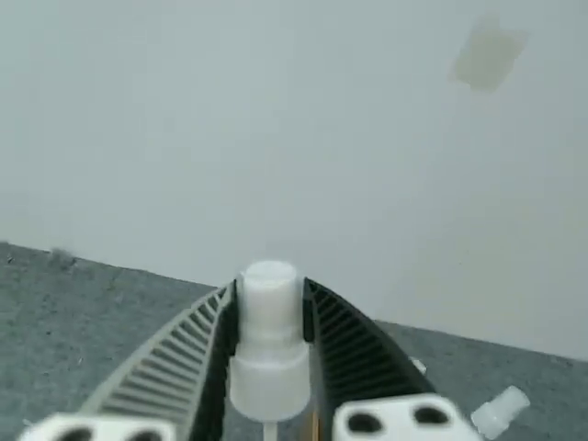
| distance from camera to the pale wall near column 276, row 110 (cm) | 43.2 |
| Euclidean distance pixel column 456, row 35 to the pale wall near column 276, row 110 (cm) | 18.6 |
| pixel column 451, row 221/pixel column 211, row 61 farther from lens | pixel column 451, row 221 |
| pixel column 456, row 35 depth from viewpoint (cm) | 39.5 |
| pixel column 404, row 148 depth estimate (cm) | 45.1 |
| measured depth of pixel column 583, row 52 (cm) | 40.0 |
